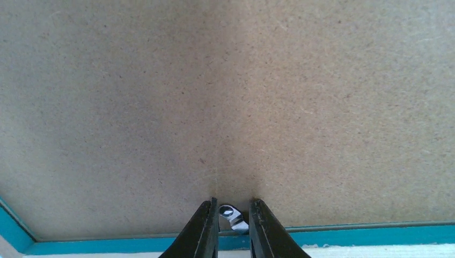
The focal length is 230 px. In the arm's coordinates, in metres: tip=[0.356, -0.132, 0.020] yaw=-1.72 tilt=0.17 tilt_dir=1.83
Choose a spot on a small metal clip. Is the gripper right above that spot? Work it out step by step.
Small metal clip: pixel (234, 217)
Where the gripper would land: (233, 211)
Offset right in the image ≈ 0.000 m
Offset up in the image ≈ -0.004 m
Image right, in the arm's axes = (cos(yaw), sin(yaw)) = (cos(-1.72), sin(-1.72)) = (-0.149, -0.989)
Image up, in the arm's axes = (-sin(yaw), cos(yaw)) = (0.989, -0.149)
Move = offset right × image right + offset up × image up = 0.000 × (-0.149, -0.989) + (-0.004) × (0.989, -0.149) = (-0.004, 0.001) m
Goal = tip + move = (0.356, -0.132) + (-0.004, 0.001) = (0.352, -0.131) m
Length of the move = √((-0.004)² + 0.001²) = 0.004 m
Lined up (within 0.02 m)? 0.004 < 0.02, so yes
